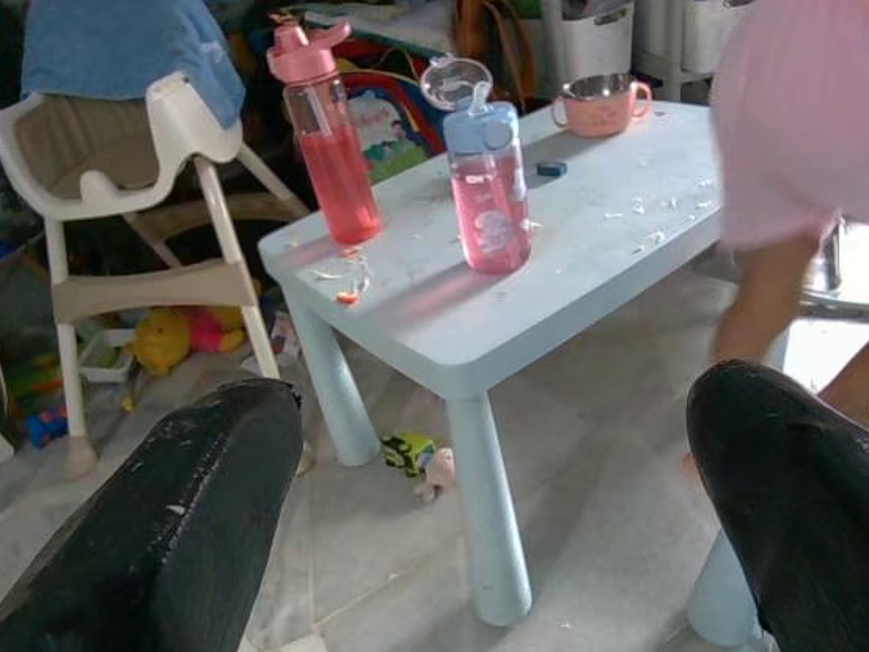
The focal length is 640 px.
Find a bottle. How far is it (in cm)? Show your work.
Location: (300, 58)
Endpoints: (307, 39), (340, 242)
Size in the image = sqrt((340 - 307)^2 + (242 - 39)^2) = 206 px
Real size: about 25.0 cm
Depth = focal length * real size / size in the image = 640 * 25.0 / 206 = 77.7 cm
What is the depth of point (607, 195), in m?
0.860
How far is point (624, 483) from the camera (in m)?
1.049
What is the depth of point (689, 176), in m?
0.864
